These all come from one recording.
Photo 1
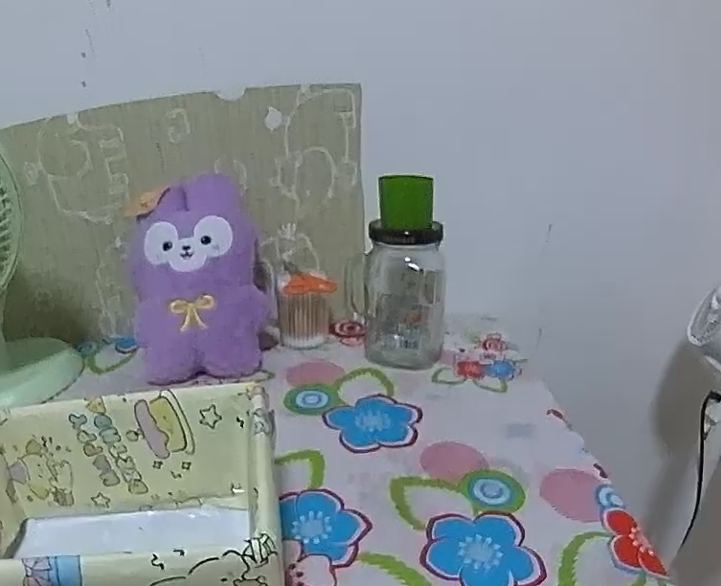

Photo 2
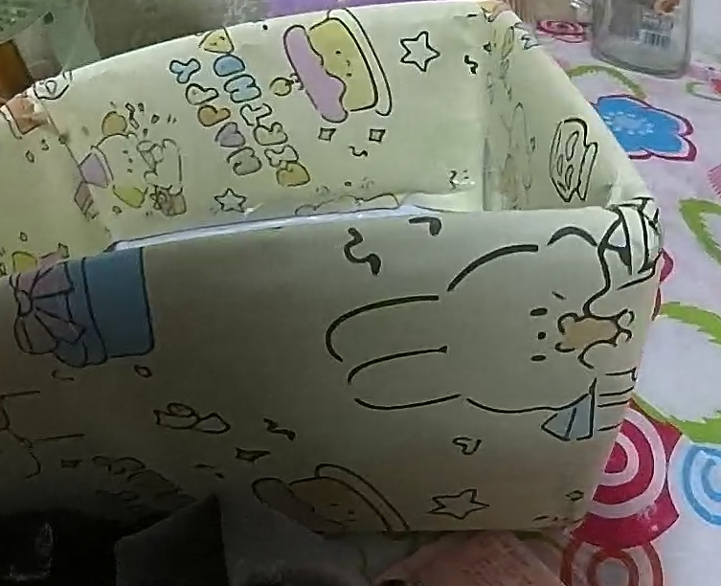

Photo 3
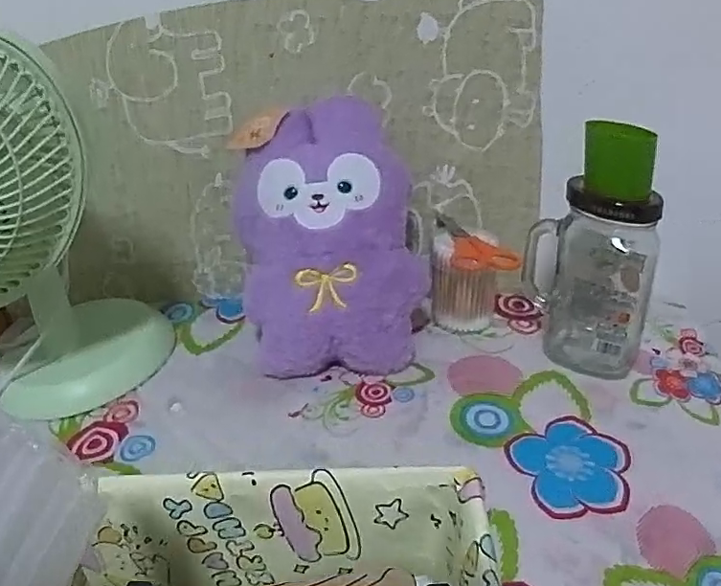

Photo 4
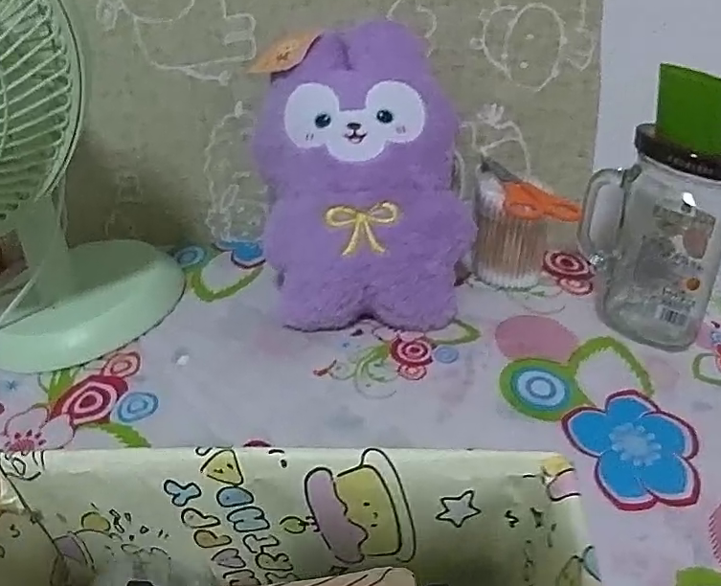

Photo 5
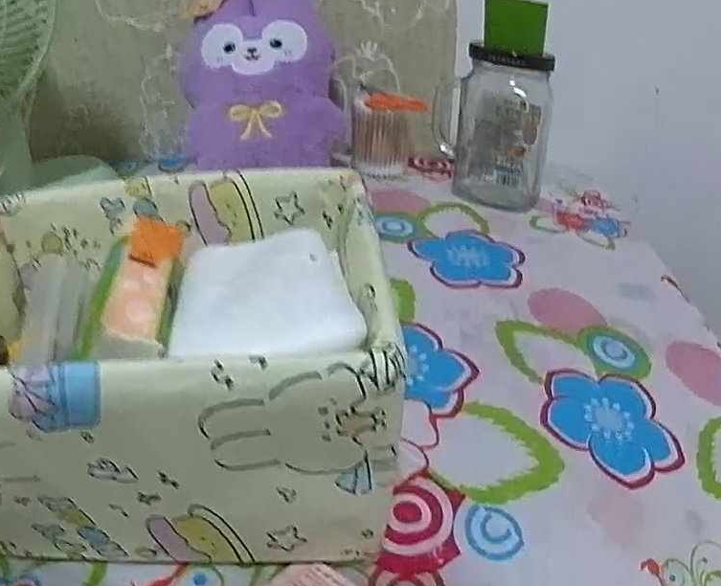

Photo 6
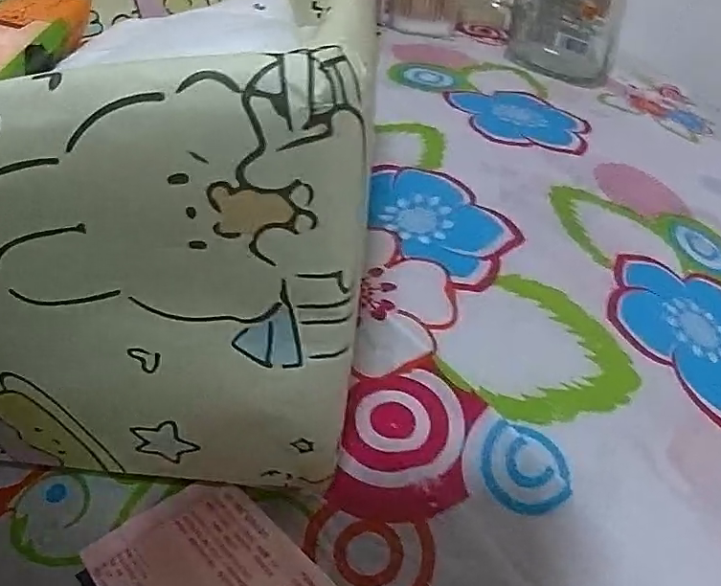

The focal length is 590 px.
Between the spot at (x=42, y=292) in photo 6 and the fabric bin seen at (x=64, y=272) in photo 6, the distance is 7 mm.
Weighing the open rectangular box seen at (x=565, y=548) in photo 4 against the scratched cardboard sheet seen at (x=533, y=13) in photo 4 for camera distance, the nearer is the open rectangular box.
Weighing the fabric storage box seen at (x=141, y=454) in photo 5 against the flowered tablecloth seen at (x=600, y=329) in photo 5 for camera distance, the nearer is the fabric storage box.
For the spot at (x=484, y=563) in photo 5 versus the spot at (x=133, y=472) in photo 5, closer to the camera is the spot at (x=133, y=472) in photo 5.
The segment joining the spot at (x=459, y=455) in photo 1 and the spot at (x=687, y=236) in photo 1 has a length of 520 mm.
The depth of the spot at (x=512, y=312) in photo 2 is 89 mm.
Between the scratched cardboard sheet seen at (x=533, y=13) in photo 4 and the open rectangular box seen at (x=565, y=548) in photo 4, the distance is 397 mm.
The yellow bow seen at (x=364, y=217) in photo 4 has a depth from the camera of 366 mm.
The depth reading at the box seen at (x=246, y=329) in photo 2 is 92 mm.
